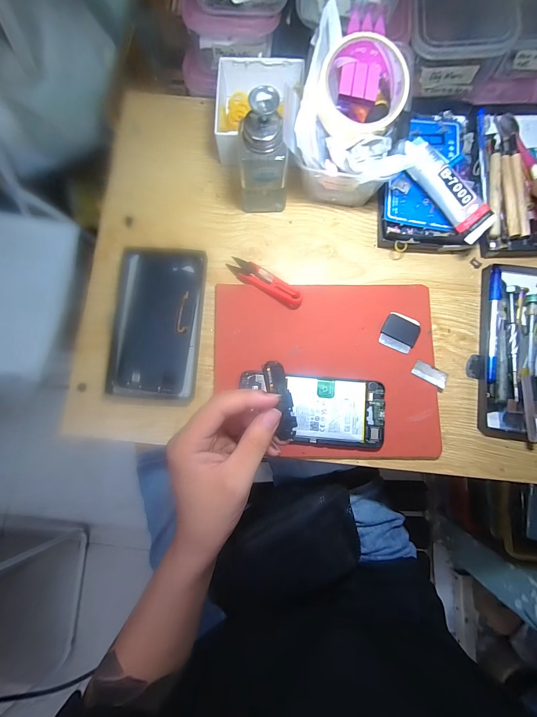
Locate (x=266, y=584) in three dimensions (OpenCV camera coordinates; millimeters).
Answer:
(-3, 244, 311)

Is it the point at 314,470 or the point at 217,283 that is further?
the point at 314,470

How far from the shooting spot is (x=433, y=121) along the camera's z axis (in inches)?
14.14

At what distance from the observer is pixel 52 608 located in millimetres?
861

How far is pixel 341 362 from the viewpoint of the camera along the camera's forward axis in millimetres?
333

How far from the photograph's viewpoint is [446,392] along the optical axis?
1.094 ft

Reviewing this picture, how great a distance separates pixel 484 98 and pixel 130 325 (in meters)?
0.633

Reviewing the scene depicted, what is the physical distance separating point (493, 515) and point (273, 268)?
0.775 meters

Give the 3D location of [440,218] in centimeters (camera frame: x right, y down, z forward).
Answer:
(19.8, -16.1, 33.2)

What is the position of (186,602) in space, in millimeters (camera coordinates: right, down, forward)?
(-69, 207, 245)

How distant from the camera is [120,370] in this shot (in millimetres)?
328

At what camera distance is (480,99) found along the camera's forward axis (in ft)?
1.478

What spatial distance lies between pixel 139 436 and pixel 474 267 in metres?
0.445

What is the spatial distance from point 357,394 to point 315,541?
7.07 inches

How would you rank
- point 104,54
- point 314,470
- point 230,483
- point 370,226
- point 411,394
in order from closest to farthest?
point 230,483 → point 411,394 → point 370,226 → point 314,470 → point 104,54

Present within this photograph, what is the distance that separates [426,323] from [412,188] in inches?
6.24

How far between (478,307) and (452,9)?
1.302ft

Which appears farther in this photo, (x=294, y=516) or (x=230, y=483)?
(x=294, y=516)

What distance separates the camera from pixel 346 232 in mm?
360

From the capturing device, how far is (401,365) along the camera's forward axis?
33.0 centimetres

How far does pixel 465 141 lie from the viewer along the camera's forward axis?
34.7 centimetres

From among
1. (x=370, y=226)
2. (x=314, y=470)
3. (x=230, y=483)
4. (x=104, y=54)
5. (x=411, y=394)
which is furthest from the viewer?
(x=104, y=54)

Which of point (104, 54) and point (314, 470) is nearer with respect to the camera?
point (314, 470)
